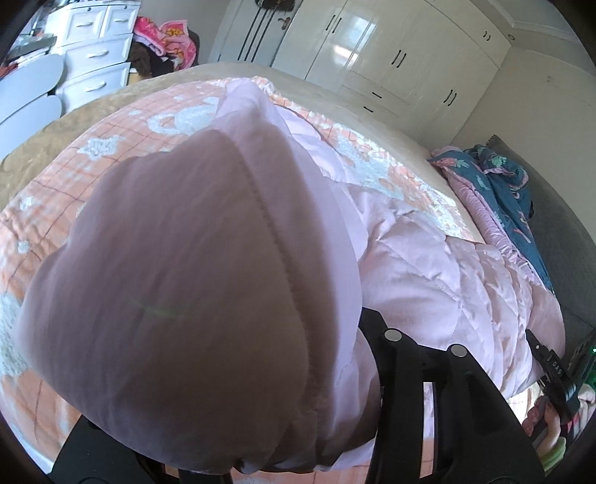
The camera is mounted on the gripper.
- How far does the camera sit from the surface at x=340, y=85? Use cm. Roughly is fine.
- Along the camera's viewing axis, the surface at x=340, y=85 is 210 cm out.
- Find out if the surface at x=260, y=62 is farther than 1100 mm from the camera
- yes
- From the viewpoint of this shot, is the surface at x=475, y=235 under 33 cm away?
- no
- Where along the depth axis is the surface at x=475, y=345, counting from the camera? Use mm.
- The distance between the lens and the surface at x=475, y=345 is 119 mm.
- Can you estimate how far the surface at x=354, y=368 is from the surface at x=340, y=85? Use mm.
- Going straight from the surface at x=340, y=85 to the surface at x=354, y=368 covers 2701 mm.
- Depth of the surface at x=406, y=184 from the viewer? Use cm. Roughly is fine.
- Looking through the camera, the surface at x=406, y=184 is about 61 cm away.
